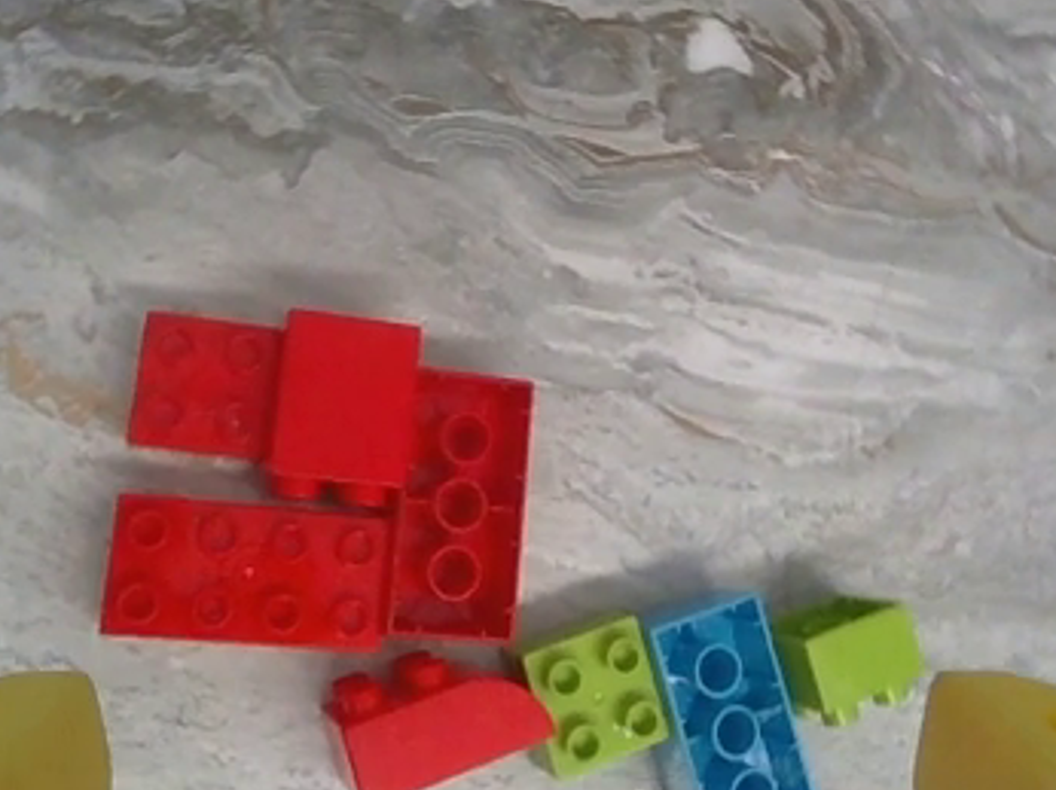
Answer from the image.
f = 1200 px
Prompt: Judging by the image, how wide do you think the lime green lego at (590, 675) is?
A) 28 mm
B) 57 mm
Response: A)

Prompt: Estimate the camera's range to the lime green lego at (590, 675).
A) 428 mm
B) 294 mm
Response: B)

